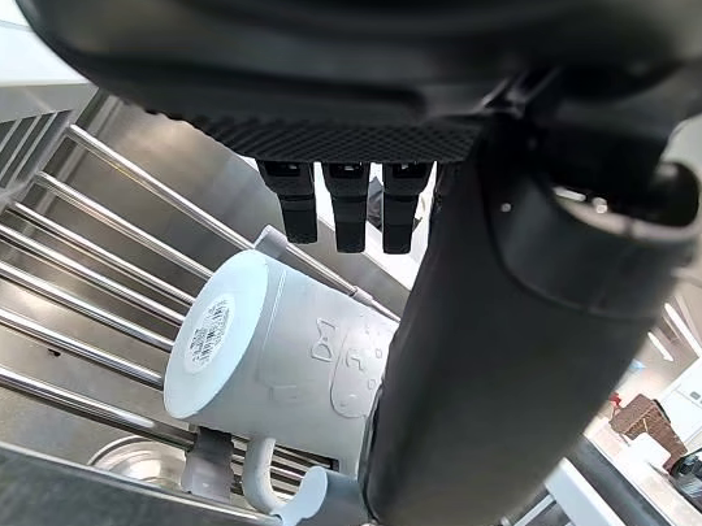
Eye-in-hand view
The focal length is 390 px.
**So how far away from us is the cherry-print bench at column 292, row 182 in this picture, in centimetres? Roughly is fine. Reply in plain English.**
I don't see the cherry-print bench anywhere in the frame.

**Any cup in view?**
yes

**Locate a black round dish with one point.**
I'd need a view that shows the black round dish, and this one doesn't.

**Report the depth value at point column 141, row 488. [centimetres] Roughly is fine. Reply in plain English.**
Close to 9 centimeters.

**How far from the camera would you say point column 40, row 492 is, in centimetres? Roughly is fine. Reply in plain English.**
Approximately 8 centimeters.

